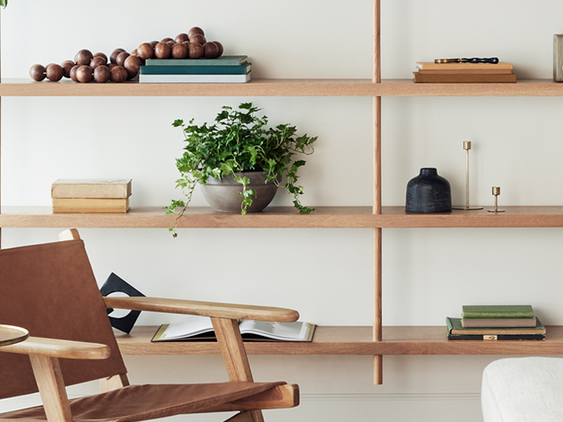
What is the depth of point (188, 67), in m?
3.471
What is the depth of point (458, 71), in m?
3.479
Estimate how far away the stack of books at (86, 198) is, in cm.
349.6
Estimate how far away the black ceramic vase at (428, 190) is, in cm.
354.1
